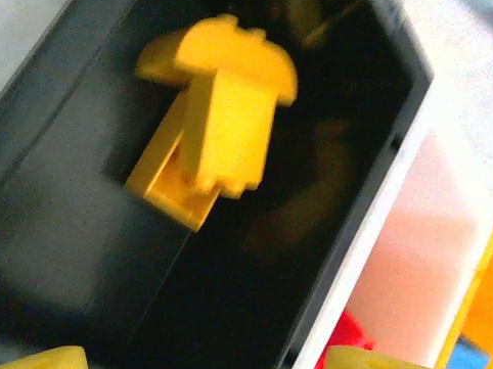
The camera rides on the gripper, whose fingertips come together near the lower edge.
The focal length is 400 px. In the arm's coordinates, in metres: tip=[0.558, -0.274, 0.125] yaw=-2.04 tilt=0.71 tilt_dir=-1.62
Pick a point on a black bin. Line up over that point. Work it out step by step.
Black bin: pixel (34, 275)
Spot straight below the gripper: (64, 268)
Offset right in the image ~ -0.012 m
Offset up in the image ~ -0.001 m
Image right, in the arm's axes = (cos(yaw), sin(yaw)) = (cos(-2.04), sin(-2.04)) = (-0.452, -0.892)
Image up, in the arm's axes = (-sin(yaw), cos(yaw)) = (0.892, -0.452)
Move = offset right * image right + offset up * image up = -0.012 * (-0.452, -0.892) + (-0.001) * (0.892, -0.452) = (0.005, 0.011) m
New position = tip + move = (0.558, -0.274) + (0.005, 0.011) = (0.563, -0.263) m
Distance to move = sqrt(0.005**2 + 0.011**2) = 0.012 m
Lined up before the move (within 0.02 m)? 0.012 < 0.02, so yes
